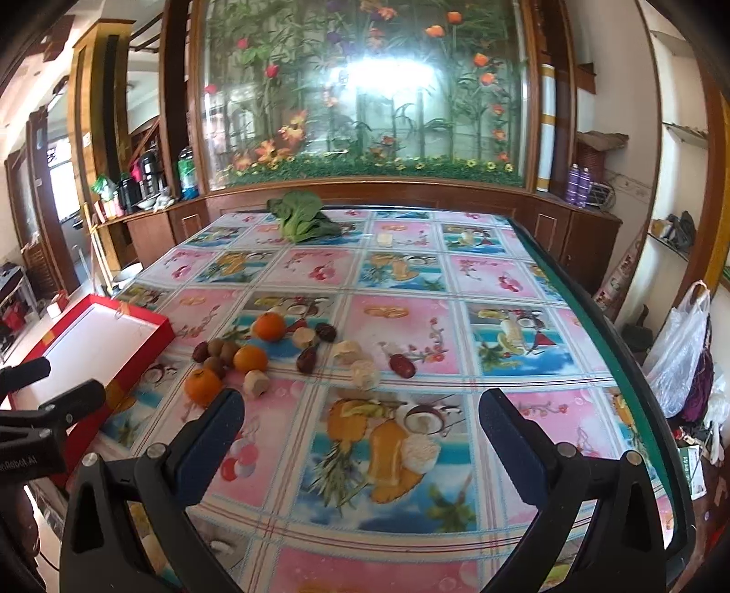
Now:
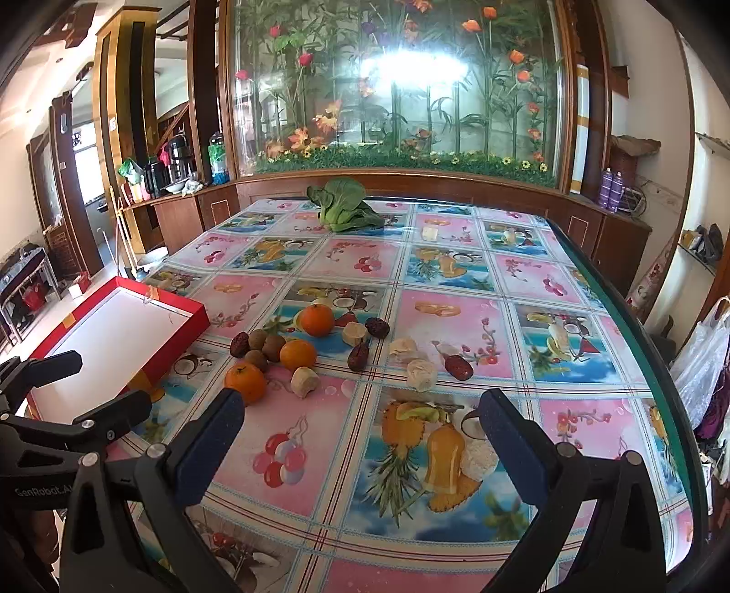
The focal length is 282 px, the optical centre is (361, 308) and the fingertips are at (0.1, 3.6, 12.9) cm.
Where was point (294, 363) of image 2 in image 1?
[246, 367]
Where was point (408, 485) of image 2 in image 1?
[351, 478]
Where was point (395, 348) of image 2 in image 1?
[339, 349]
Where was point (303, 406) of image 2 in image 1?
[255, 406]
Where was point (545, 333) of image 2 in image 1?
[496, 329]
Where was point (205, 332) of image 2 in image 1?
[171, 343]
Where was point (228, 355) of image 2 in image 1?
[191, 363]
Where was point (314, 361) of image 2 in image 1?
[266, 365]
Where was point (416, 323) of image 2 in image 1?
[364, 326]
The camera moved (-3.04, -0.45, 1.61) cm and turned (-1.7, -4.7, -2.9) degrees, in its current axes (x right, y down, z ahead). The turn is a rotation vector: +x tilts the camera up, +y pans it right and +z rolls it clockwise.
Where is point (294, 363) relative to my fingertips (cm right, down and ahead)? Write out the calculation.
In image 1: (246, 367)
Lens distortion: too large to triangulate
Depth ≈ 23.3 cm
Right of the camera ≈ -5.7 cm
Down from the camera ≈ 4.7 cm
Offset = (right, down, depth) − fingertips = (-5.7, 4.7, 23.3) − (0.1, 3.6, 12.9) = (-5.8, 1.1, 10.4) cm
Would closing now pinch that exact spot? no
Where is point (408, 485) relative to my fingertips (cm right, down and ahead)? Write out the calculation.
In image 1: (351, 478)
Lens distortion: too large to triangulate
Depth ≈ 16.0 cm
Right of the camera ≈ 3.1 cm
Down from the camera ≈ 11.9 cm
Offset = (right, down, depth) − fingertips = (3.1, 11.9, 16.0) − (0.1, 3.6, 12.9) = (3.0, 8.3, 3.1) cm
Would closing now pinch that exact spot? no
